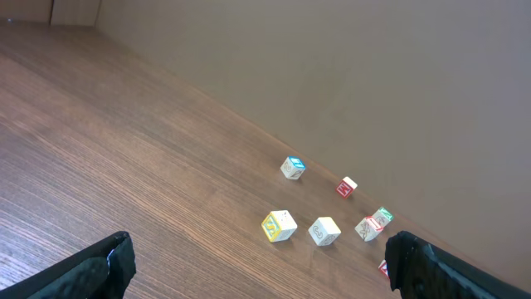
Does the small wooden cube at pixel (323, 231) sit on the left-hand side of the gripper in this picture? True or false?
False
How far ahead of your fingertips is the small wooden cube at pixel (323, 231), counting only the way the gripper faces (m)?
~0.224 metres
